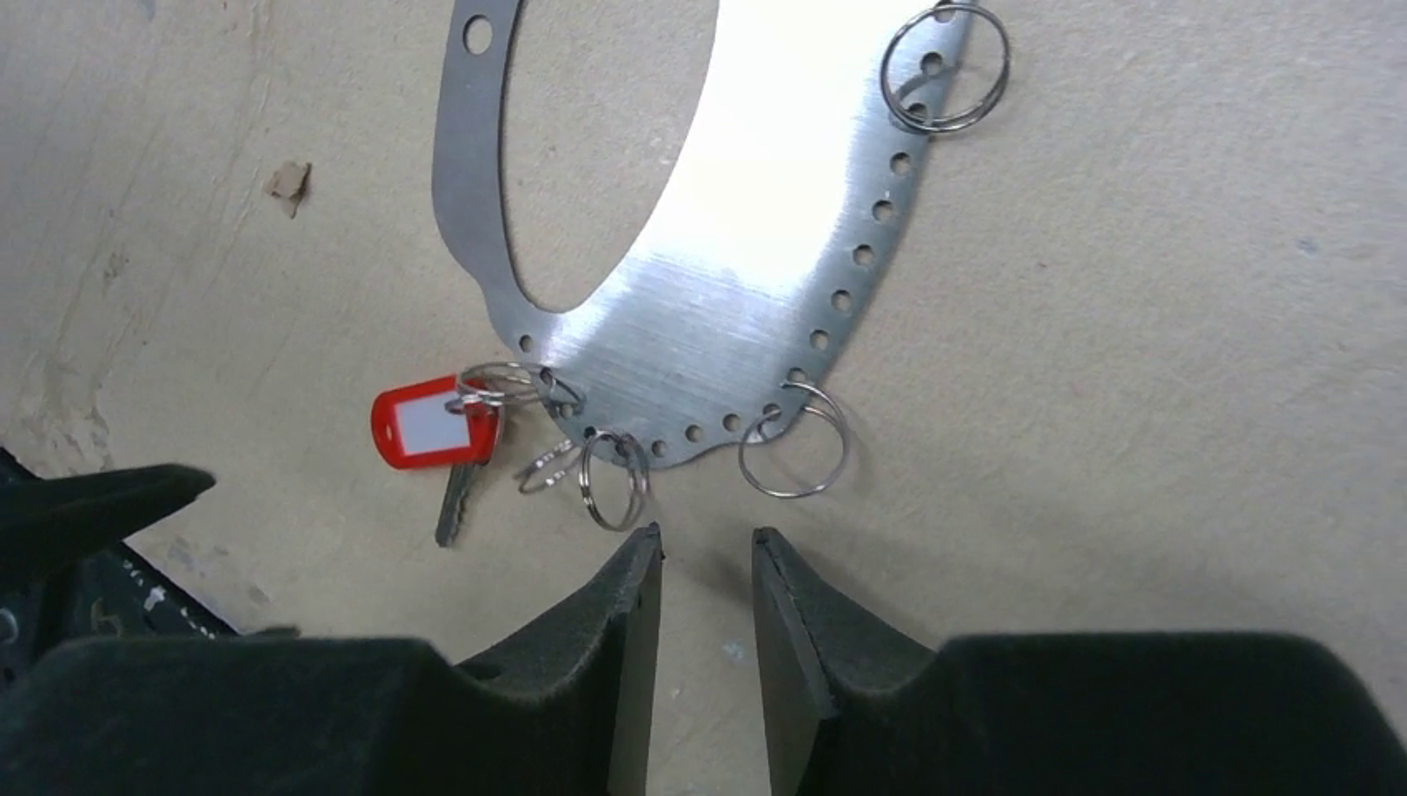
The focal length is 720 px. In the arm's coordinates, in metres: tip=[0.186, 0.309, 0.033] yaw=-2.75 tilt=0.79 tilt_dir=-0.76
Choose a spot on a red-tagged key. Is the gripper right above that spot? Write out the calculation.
Red-tagged key: pixel (427, 438)
Going straight down, the gripper lands at: (743, 558)
Gap right in the picture ≈ -0.085 m
Gap up in the picture ≈ 0.027 m
Picture right, in the arm's axes = (cos(yaw), sin(yaw)) = (cos(-2.75), sin(-2.75)) = (-0.924, -0.382)
Picture up, in the arm's axes = (-sin(yaw), cos(yaw)) = (0.382, -0.924)
Move = gap right × picture right + gap up × picture up = -0.085 × (-0.924, -0.382) + 0.027 × (0.382, -0.924) = (0.089, 0.008) m
Goal = tip + move = (0.186, 0.309) + (0.089, 0.008) = (0.275, 0.317) m
Distance to move = √(0.089² + 0.008²) = 0.089 m
Lined up (within 0.02 m)? 0.089 ≥ 0.02, so no
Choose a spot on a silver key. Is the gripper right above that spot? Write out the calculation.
Silver key: pixel (462, 473)
Going straight down, the gripper lands at: (743, 558)
Gap right in the picture ≈ -0.076 m
Gap up in the picture ≈ 0.017 m
Picture right, in the arm's axes = (cos(yaw), sin(yaw)) = (cos(-2.75), sin(-2.75)) = (-0.924, -0.382)
Picture up, in the arm's axes = (-sin(yaw), cos(yaw)) = (0.382, -0.924)
Move = gap right × picture right + gap up × picture up = -0.076 × (-0.924, -0.382) + 0.017 × (0.382, -0.924) = (0.077, 0.013) m
Goal = tip + move = (0.186, 0.309) + (0.077, 0.013) = (0.263, 0.322) m
Distance to move = √(0.077² + 0.013²) = 0.078 m
Lined up (within 0.02 m)? 0.078 ≥ 0.02, so no
